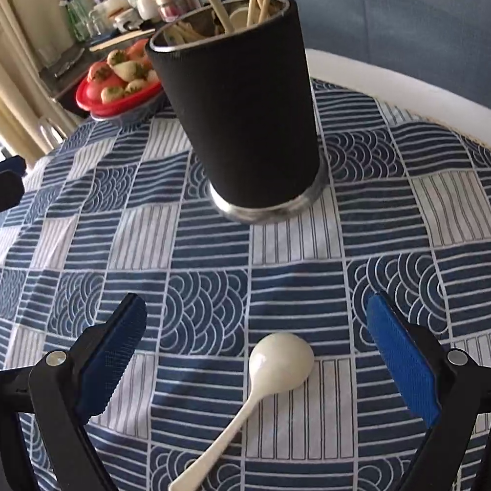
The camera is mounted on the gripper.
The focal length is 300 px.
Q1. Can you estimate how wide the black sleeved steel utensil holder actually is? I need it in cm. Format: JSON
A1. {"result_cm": 9.5}

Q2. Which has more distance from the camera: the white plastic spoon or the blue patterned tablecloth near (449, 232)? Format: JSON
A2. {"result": "blue patterned tablecloth"}

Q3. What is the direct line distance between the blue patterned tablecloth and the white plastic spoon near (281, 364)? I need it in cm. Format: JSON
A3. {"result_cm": 16.9}

